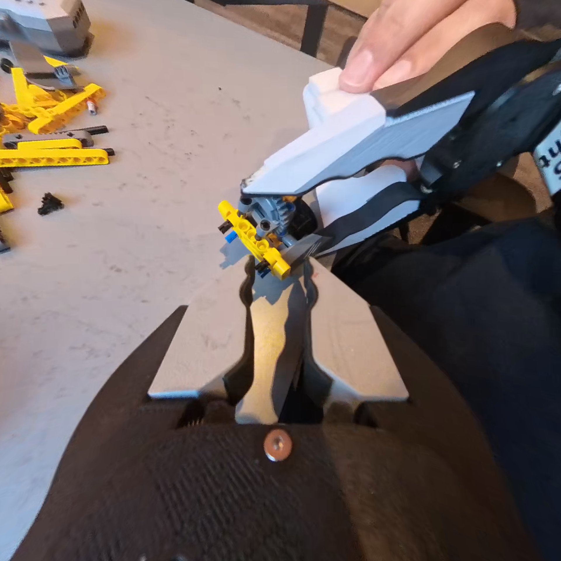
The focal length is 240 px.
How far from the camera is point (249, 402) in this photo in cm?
14.1

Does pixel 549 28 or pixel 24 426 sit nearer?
pixel 549 28

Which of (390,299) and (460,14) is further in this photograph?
(390,299)

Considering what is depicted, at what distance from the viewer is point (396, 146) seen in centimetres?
10.5

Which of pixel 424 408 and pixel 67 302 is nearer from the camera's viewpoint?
pixel 424 408

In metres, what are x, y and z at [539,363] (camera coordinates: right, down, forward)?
(0.117, 0.038, 0.106)

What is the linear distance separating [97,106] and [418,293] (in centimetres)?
30.5

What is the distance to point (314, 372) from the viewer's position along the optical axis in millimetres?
71

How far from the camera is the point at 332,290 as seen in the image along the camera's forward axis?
0.334 ft

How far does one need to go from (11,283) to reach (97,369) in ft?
0.254

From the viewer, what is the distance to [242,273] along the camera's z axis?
0.113 meters

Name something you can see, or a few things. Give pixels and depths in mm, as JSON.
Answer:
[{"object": "yellow holed beam", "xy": [247, 226], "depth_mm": 136}, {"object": "grey gear", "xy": [282, 212], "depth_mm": 120}, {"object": "pale table", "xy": [152, 242], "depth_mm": 169}, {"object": "black wheel", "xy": [302, 220], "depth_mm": 144}, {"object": "grey motor block", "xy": [45, 27], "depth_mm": 200}, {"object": "small brick assembly", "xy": [267, 224], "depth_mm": 128}]

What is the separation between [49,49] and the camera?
21.4 centimetres

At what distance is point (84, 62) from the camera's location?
226mm

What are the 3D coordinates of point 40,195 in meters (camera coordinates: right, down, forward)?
(-0.171, -0.060, 0.168)

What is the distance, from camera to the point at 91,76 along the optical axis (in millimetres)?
221

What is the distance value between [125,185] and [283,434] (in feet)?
0.684
